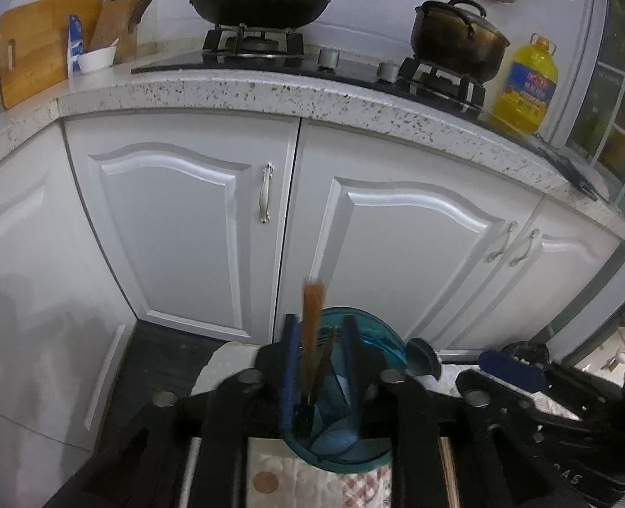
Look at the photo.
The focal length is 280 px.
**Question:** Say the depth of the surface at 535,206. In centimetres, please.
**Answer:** 39.1 cm

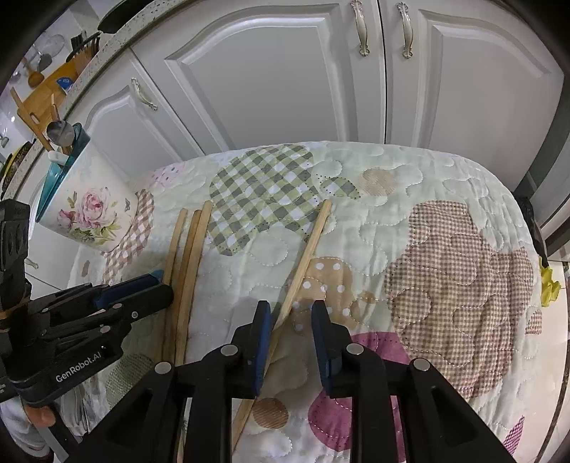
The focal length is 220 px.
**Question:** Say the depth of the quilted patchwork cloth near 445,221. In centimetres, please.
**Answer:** 12.0 cm

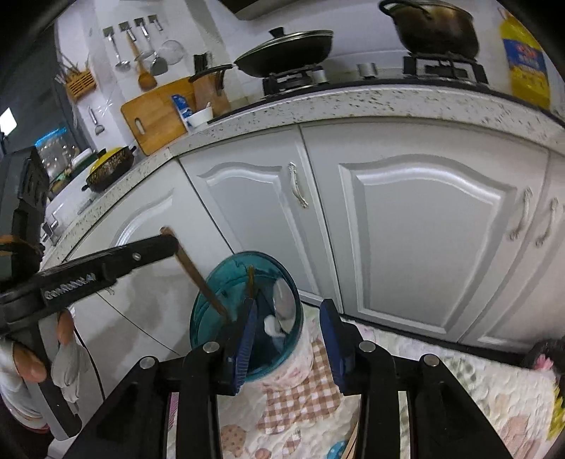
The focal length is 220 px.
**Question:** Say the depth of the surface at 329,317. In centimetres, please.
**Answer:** 10.2 cm

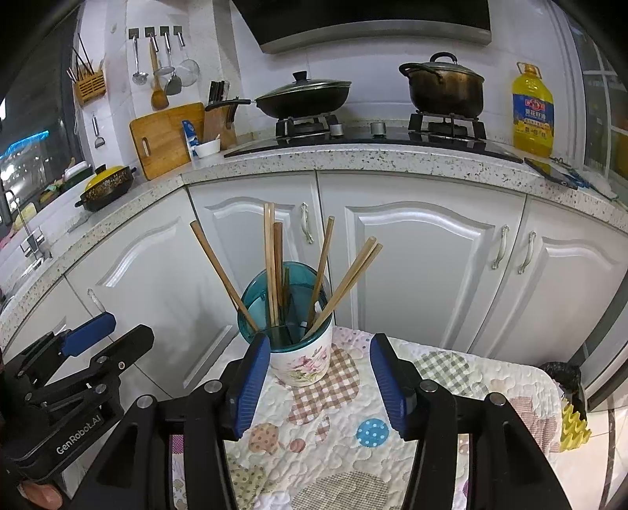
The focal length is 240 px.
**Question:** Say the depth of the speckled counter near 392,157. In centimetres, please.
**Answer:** 37.7 cm

